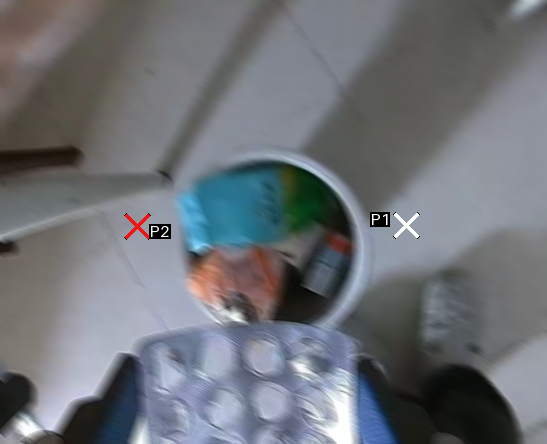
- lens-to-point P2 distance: 33.9 inches
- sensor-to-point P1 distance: 27.8 inches
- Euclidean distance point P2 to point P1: 22.3 inches
